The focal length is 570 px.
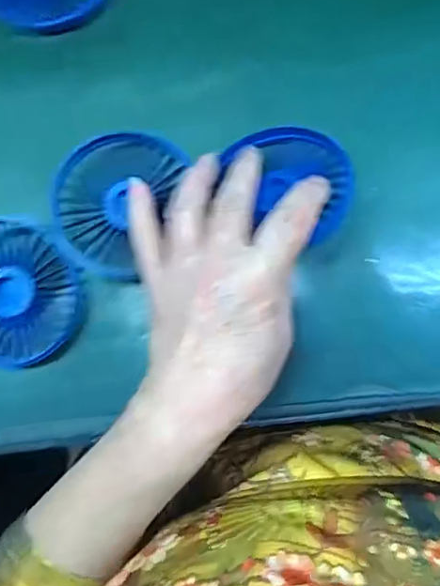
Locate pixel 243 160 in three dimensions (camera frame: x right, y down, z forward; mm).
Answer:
(14, -76, 326)

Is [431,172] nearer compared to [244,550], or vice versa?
[244,550]

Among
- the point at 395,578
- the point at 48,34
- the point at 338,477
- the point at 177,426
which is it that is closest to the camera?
the point at 395,578

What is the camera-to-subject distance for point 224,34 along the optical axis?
0.383 m

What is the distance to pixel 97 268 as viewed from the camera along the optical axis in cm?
34.4

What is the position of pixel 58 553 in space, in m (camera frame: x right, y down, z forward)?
(-0.082, 0.134, 0.298)

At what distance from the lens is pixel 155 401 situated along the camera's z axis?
0.282m

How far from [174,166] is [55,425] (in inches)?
6.87

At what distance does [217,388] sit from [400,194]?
177 mm

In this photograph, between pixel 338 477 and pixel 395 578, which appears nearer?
pixel 395 578

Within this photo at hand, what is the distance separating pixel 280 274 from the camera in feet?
0.924

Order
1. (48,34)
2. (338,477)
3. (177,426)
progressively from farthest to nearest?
(48,34), (338,477), (177,426)

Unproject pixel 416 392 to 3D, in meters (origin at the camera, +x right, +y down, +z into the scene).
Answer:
(0.115, 0.058, 0.331)

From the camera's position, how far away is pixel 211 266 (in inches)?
11.36

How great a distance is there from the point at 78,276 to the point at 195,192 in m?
0.088

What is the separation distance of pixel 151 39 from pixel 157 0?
0.025 meters

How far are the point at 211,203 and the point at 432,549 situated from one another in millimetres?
197

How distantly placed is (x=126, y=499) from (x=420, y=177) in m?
0.257

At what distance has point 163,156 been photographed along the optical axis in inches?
13.92

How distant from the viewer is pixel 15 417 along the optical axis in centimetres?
35.4

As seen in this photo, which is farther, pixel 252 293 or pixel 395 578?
pixel 252 293

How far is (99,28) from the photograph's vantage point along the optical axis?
1.243ft

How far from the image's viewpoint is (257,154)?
327mm
